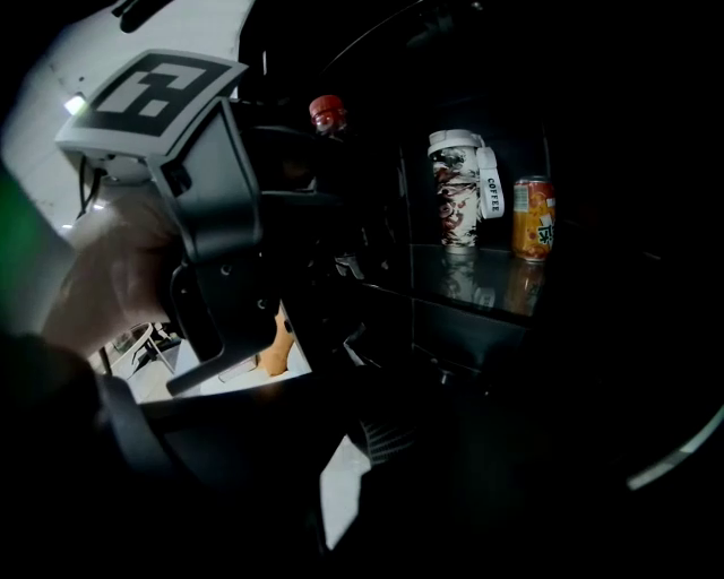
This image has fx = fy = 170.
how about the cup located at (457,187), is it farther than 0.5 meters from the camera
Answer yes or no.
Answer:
No.
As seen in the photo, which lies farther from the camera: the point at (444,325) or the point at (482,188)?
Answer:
The point at (444,325).
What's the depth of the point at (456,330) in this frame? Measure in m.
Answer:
Around 0.379 meters.
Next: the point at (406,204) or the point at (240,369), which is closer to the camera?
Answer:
The point at (406,204).
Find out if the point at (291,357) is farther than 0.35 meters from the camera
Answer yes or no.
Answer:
Yes.
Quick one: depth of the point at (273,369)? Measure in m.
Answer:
Around 0.499 meters.
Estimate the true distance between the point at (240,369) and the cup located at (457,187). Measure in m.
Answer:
Around 0.840 meters.
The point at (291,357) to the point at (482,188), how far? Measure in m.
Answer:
Around 0.621 meters.
